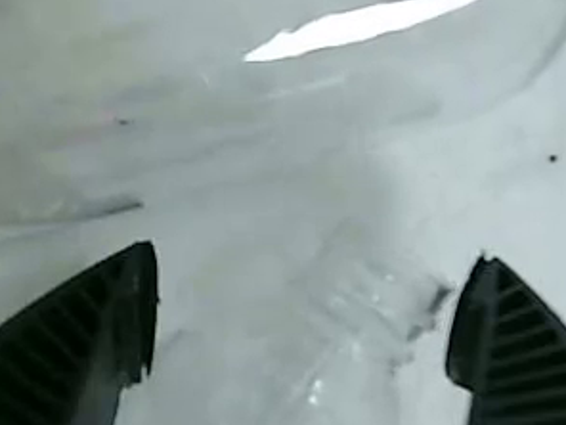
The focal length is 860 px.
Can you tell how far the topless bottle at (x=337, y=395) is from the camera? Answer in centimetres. 14.6
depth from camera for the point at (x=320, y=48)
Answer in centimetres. 13.8
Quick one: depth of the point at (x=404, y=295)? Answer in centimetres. 14.6
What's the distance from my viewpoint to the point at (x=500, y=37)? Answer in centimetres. 14.2
